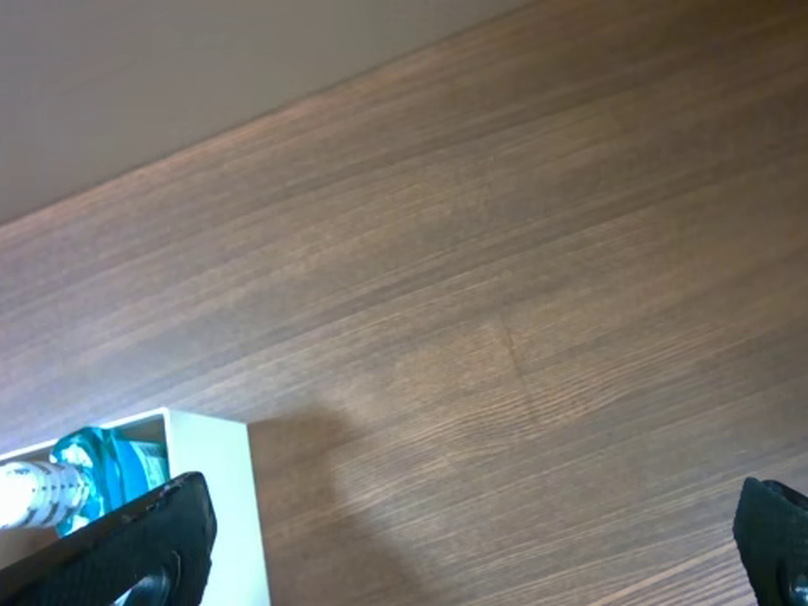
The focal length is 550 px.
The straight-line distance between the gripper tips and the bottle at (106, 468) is 31.4 centimetres.
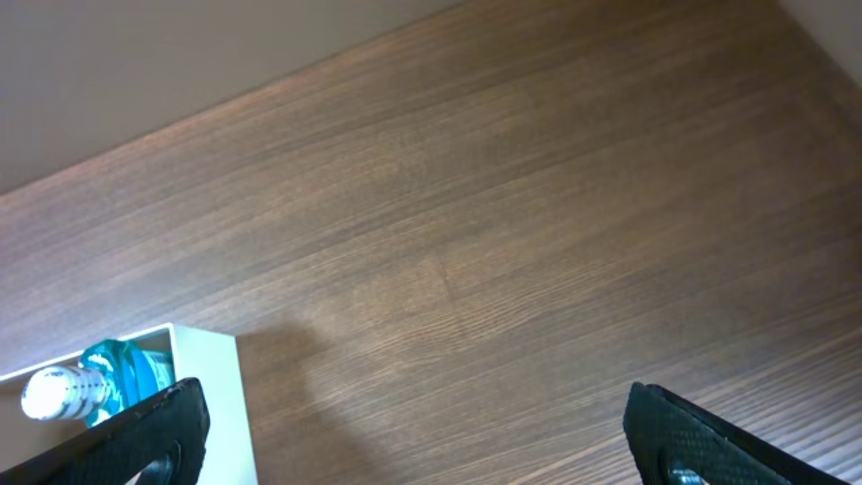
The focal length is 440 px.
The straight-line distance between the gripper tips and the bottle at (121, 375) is 31.3 centimetres.
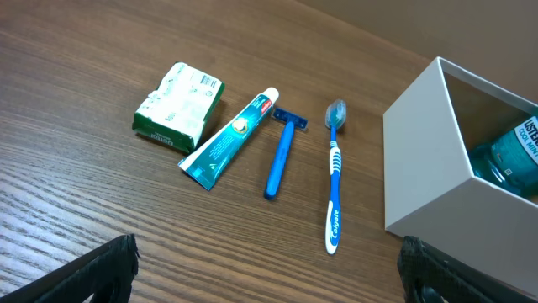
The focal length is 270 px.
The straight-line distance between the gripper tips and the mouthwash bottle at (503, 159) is 36.1 centimetres.
